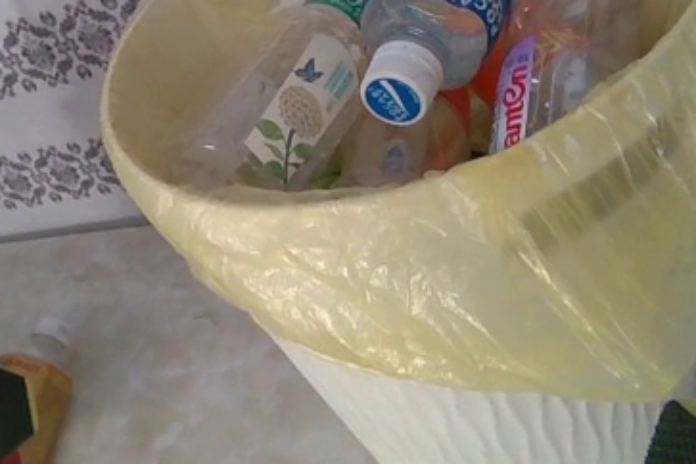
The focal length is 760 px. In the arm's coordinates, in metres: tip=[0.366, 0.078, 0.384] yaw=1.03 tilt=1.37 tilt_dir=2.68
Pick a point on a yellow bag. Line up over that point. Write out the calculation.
Yellow bag: pixel (562, 265)
Going straight down, the gripper lands: below the image
Error right in the image ≈ 0.048 m
Error up in the image ≈ 0.098 m
Image right, in the arm's axes = (cos(yaw), sin(yaw)) = (cos(1.03), sin(1.03)) = (0.515, 0.857)
Image up, in the arm's axes = (-sin(yaw), cos(yaw)) = (-0.857, 0.515)
Move = error right × image right + error up × image up = 0.048 × (0.515, 0.857) + 0.098 × (-0.857, 0.515) = (-0.059, 0.092) m
Target = tip + move = (0.366, 0.078) + (-0.059, 0.092) = (0.307, 0.170) m
Length of the move = √((-0.059)² + 0.092²) = 0.109 m
Already lined up (within 0.02 m)? 0.109 ≥ 0.02, so no
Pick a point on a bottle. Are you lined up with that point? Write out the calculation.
Bottle: pixel (436, 16)
Going straight down, the gripper lands: below the image
Error right in the image ≈ 0.037 m
Error up in the image ≈ 0.235 m
Image right, in the arm's axes = (cos(yaw), sin(yaw)) = (cos(1.03), sin(1.03)) = (0.515, 0.857)
Image up, in the arm's axes = (-sin(yaw), cos(yaw)) = (-0.857, 0.515)
Move = error right × image right + error up × image up = 0.037 × (0.515, 0.857) + 0.235 × (-0.857, 0.515) = (-0.182, 0.153) m
Target = tip + move = (0.366, 0.078) + (-0.182, 0.153) = (0.184, 0.231) m
Length of the move = √((-0.182)² + 0.153²) = 0.238 m
Lined up (within 0.02 m)? 0.238 ≥ 0.02, so no
